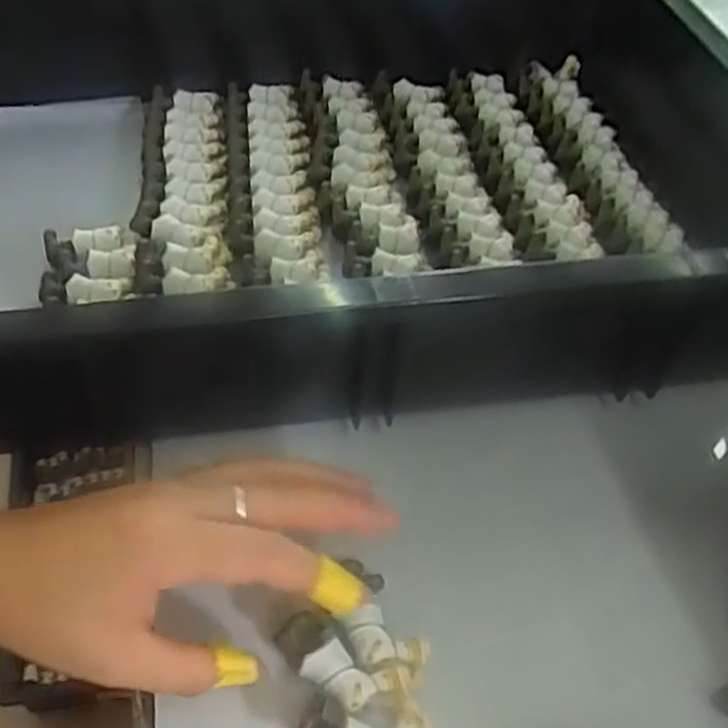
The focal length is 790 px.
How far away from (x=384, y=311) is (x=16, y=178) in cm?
31.5

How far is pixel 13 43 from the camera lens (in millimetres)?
490

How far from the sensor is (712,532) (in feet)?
1.175

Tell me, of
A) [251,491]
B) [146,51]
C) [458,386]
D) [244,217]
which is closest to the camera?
[251,491]

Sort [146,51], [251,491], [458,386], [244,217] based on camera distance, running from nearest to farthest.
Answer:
[251,491]
[458,386]
[244,217]
[146,51]

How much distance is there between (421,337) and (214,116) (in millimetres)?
266

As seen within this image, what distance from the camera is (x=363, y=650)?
0.924 feet

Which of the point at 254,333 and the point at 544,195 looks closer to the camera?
the point at 254,333

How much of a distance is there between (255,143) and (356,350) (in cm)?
21.3

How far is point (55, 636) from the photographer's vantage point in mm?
247

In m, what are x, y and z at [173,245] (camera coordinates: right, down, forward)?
(-0.100, -0.062, 0.413)

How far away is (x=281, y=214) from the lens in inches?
17.35

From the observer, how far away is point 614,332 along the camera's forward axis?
1.139ft

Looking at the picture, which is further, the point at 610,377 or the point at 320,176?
the point at 320,176

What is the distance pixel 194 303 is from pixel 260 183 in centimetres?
18.8

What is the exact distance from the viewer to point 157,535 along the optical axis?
0.247 metres

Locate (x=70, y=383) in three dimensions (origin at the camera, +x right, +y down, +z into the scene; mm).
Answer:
(-112, 8, 291)

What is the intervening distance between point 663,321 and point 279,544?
0.194 meters

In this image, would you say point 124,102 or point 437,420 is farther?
point 124,102

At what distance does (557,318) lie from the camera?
1.082 ft

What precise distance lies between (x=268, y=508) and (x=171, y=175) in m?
0.255

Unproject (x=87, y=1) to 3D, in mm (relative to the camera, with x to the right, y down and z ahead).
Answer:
(-169, -219, 483)

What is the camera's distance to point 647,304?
33.4 cm
